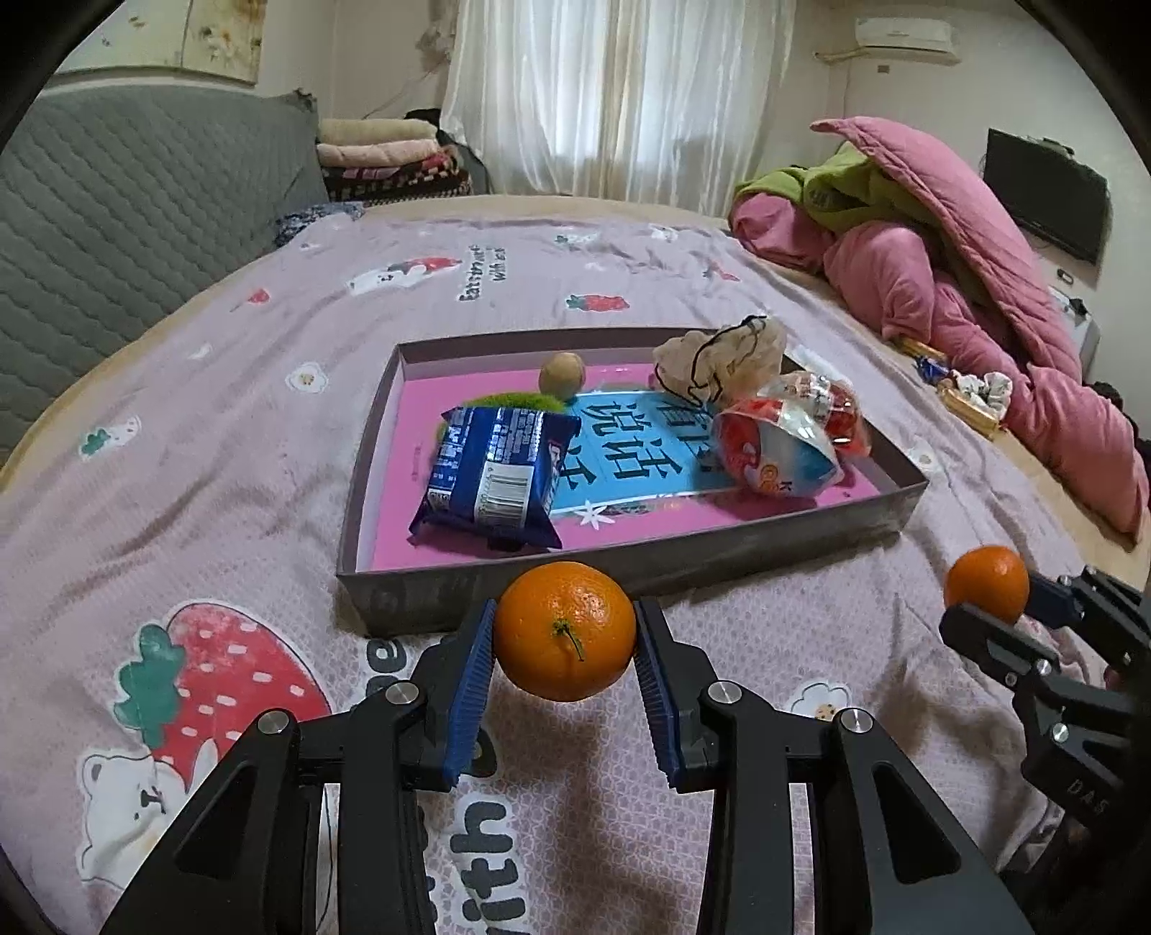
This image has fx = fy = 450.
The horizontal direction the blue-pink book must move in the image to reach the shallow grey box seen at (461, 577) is left.
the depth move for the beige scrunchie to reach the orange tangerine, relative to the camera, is closer
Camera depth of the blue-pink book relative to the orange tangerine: farther.
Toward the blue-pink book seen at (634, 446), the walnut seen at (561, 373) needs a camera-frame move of 4.4 cm right, 4.9 cm down and 2.0 cm back.
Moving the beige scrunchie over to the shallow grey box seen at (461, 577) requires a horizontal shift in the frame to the left.
